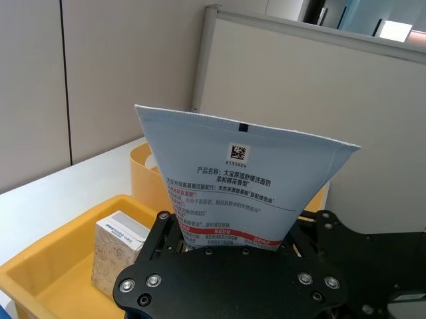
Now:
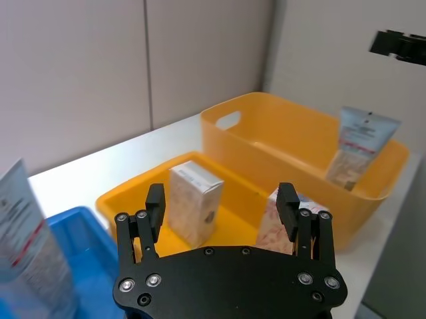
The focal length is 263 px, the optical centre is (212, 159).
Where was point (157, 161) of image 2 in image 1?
[79, 204]
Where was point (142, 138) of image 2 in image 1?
[60, 176]
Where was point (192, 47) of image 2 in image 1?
[118, 78]
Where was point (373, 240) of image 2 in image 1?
hidden
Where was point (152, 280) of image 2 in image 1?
on the gripper
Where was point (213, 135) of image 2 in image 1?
[143, 176]
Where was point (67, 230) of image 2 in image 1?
out of view
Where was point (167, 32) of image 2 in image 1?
[90, 62]
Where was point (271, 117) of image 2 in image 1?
hidden
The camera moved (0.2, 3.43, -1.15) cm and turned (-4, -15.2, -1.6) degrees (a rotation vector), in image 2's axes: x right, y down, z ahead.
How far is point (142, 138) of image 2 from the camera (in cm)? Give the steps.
Match in image 1: (60, 176)
Lens distortion: small
Without the rotation = (60, 176) rotated by (4, 15.2, 1.6) degrees = (142, 154)
Parallax in y = 154 − 138 = 16 px
Pixels from centre = 154 − 159 = -5 px
Depth = (focal length × move down − pixels from centre × move ahead) ÷ parallax = (263 × 3.43 − (-5) × (-1.15)) ÷ 16 = (902.09 − 5.75) ÷ 16 = 896.34 ÷ 16 = 56.0 cm
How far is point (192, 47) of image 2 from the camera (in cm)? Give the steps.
Match in image 1: (118, 78)
Lens distortion: small
Without the rotation = (118, 78) rotated by (4, 15.2, 1.6) degrees = (193, 61)
Parallax in y = 61 − 47 = 14 px
Pixels from centre = 61 − 159 = -98 px
Depth = (focal length × move down − pixels from centre × move ahead) ÷ parallax = (263 × 3.43 − (-98) × (-1.15)) ÷ 14 = (902.09 − 112.7) ÷ 14 = 789.39 ÷ 14 = 56.4 cm
